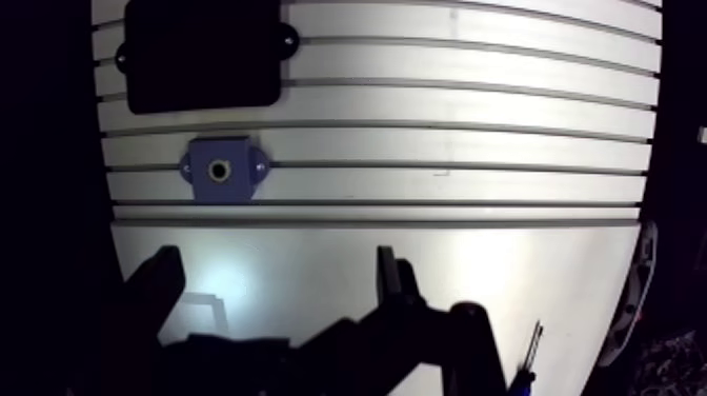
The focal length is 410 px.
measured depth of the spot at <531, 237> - 51.2 centimeters
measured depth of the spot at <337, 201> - 51.1 centimeters
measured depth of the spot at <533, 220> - 51.6 centimeters
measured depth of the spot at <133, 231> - 51.1 centimeters
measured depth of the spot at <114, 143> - 48.1 centimeters
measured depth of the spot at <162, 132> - 48.0 centimeters
